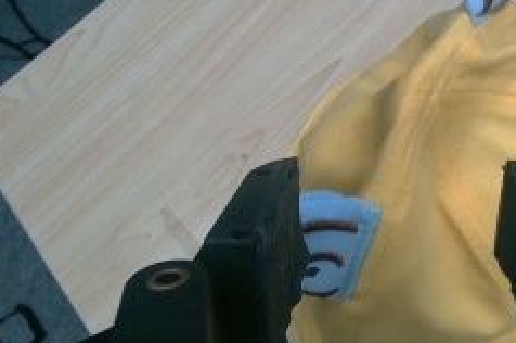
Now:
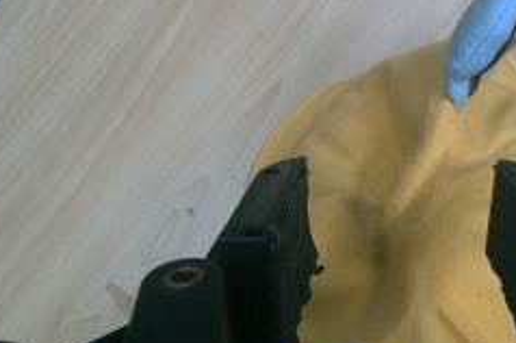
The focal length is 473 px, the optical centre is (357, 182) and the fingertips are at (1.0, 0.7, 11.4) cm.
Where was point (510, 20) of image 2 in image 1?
out of view
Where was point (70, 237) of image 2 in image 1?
[141, 166]
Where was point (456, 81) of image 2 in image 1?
out of view
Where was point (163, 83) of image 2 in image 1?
[242, 52]
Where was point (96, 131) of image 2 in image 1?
[180, 85]
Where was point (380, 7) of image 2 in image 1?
[436, 7]
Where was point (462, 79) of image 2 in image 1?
out of view
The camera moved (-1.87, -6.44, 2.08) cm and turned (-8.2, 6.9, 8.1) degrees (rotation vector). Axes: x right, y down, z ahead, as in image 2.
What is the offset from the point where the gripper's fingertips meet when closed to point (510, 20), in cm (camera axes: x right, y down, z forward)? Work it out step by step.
Match in image 1: out of view, so can't triangulate
Depth ~ 12.6 cm
Right of the camera = (x - centre x) * depth / focal length = (510 - 357) * 12.6 / 473 = 4.1 cm
Down from the camera = (y - centre y) * depth / focal length = (20 - 182) * 12.6 / 473 = -4.3 cm
From the fingertips = (right, down, depth) - fingertips = (4.1, -4.3, 12.6) - (1.0, 0.7, 11.4) = (3.1, -5.0, 1.2) cm
Would closing now pinch that exact spot? no
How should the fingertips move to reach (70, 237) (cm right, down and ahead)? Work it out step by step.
Match in image 1: (141, 166)
Lens distortion: small
Without the rotation = (141, 166) rotated by (8.2, -6.9, -8.1) degrees = (60, 132)
Parallax in y = 132 - 237 = -105 px
Pixels from centre = 132 - 182 = -50 px
Depth = (focal length * move down - pixels from centre * move ahead) / parallax = (473 * (-6.44) - (-50) * 2.08) / (-105) = (-3046.12 - (-104)) / (-105) = -2942.12 / (-105) = 28.0 cm
Right of the camera ~ -17.2 cm
Down from the camera ~ 3.3 cm
From the fingertips = (right, down, depth) - fingertips = (-17.2, 3.3, 28.0) - (1.0, 0.7, 11.4) = (-18.2, 2.6, 16.6) cm
Would closing now pinch that exact spot? no
